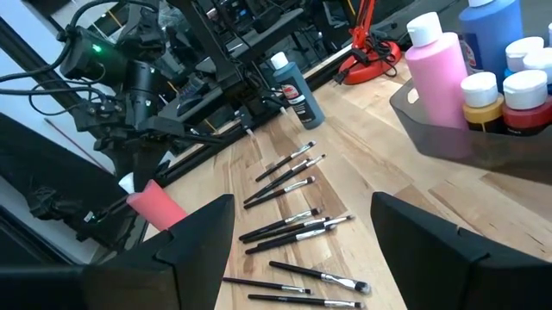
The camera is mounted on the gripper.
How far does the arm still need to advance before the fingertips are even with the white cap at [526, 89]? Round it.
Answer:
Something like 14 centimetres.
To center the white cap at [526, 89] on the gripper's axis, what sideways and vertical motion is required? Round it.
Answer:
It's 19 centimetres right and 3 centimetres up in the gripper's frame.
